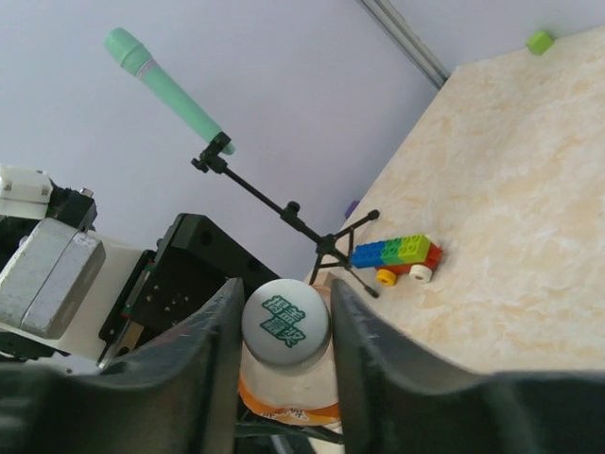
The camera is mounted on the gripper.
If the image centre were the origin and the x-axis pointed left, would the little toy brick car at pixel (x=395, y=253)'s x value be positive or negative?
negative
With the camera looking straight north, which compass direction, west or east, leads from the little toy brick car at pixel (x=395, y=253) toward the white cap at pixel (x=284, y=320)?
west
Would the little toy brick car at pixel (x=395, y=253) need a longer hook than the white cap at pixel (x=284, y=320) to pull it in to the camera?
yes
